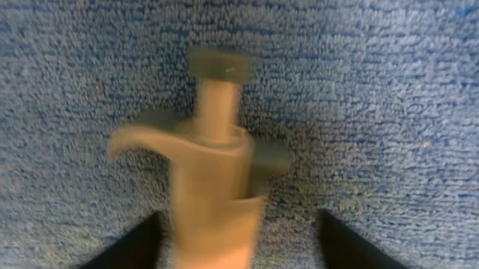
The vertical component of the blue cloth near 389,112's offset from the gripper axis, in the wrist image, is 0.05 m up.
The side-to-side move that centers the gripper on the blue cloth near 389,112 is 0.05 m to the right.
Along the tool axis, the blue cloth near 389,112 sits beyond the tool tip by 0.01 m.
